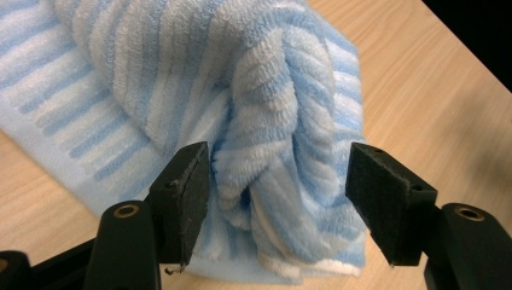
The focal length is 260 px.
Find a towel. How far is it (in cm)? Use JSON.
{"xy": [284, 150], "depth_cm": 11.1}
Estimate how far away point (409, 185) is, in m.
0.069
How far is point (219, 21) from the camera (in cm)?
11.1
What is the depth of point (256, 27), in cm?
10.6
